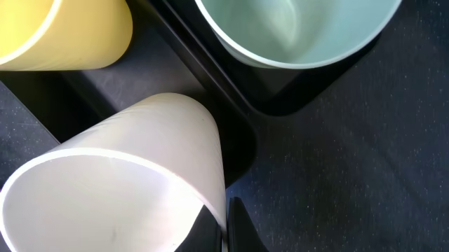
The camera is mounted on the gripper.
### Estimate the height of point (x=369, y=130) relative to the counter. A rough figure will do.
Measured up from the counter, point (x=369, y=130) is at 0 centimetres.

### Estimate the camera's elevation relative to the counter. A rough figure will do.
The camera is 16 centimetres above the counter.

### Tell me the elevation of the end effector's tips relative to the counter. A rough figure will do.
The tool tip's height over the counter is 7 centimetres.

